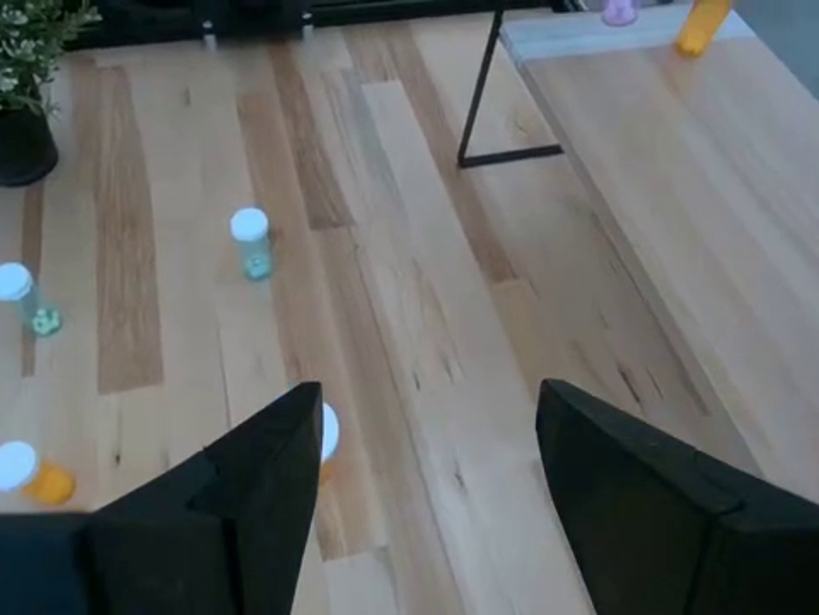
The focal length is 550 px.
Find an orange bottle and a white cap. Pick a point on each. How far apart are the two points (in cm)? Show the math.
Orange bottle: at (708, 24), depth ≈ 38.5 cm
White cap: at (11, 467), depth ≈ 30.5 cm
Difference in the image plane ≈ 52.4 cm
Depth difference = 38.5 − 30.5 = 8.0 cm
Total distance = √(difference in the image plane² + depth difference²) = √(52.4² + 8.0²) = 53.0 cm
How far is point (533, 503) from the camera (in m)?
0.378
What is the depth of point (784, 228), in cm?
32.2
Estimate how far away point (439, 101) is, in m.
0.579
